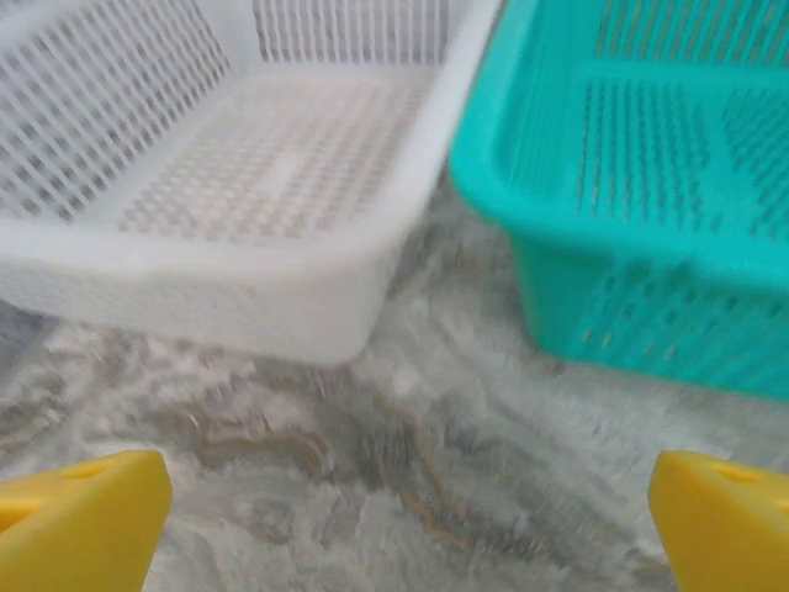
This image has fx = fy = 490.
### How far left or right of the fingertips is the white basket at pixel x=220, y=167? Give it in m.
left: 0.128 m

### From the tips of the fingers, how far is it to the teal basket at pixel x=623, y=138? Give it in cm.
30.1 cm

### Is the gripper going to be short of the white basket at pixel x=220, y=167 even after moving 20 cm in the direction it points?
yes

